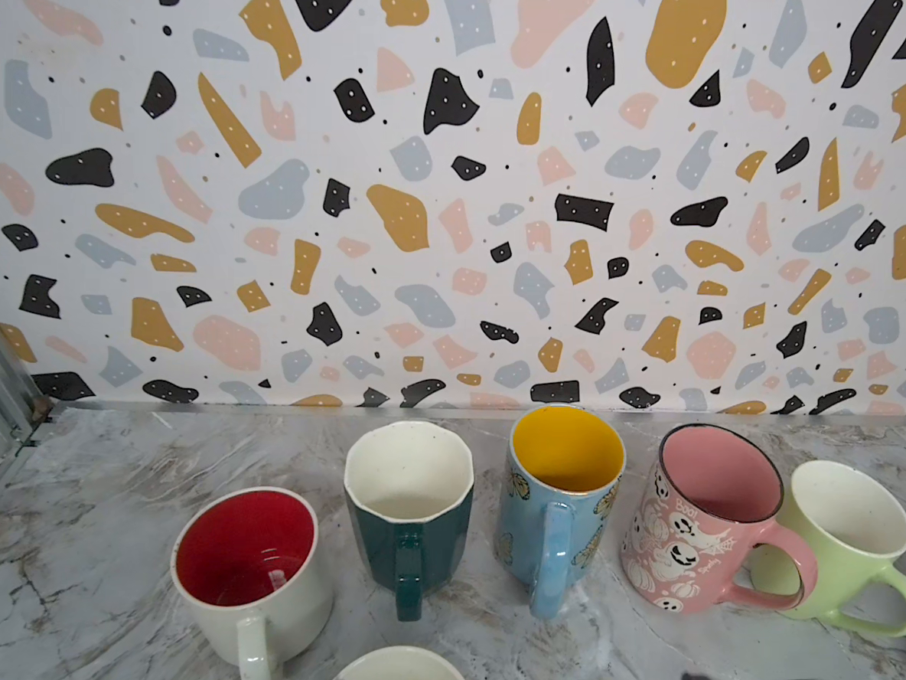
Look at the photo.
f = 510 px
Input: Dragging the mouse pointer from the white mug located at (249, 572) to the light green mug located at (851, 521) in this image, which way would it move, left or right? Answer in JSON.
Output: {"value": "right"}
Input: If I poke the light green mug located at (851, 521) on its right side, will it slide toward the centre of the photo? Answer in JSON.
Output: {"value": "yes"}
Input: Suppose the image were accidentally flipped left-to-right. On which side of centre would the red-lined mug located at (718, 482) then be, left or right? Answer in JSON.
Output: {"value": "left"}
